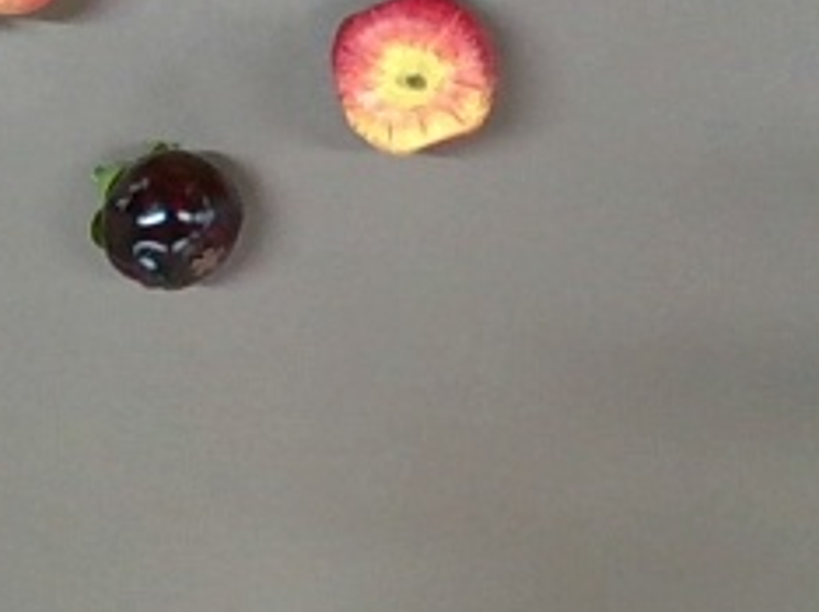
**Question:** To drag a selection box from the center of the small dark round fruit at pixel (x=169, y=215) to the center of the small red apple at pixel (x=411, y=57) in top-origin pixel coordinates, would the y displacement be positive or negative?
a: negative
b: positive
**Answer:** a: negative

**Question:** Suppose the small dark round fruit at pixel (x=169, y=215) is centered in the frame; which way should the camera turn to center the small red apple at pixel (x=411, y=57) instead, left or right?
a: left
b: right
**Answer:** b: right

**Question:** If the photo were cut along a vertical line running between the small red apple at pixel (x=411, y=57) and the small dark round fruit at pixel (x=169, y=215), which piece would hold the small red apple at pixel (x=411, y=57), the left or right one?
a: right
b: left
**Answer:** a: right

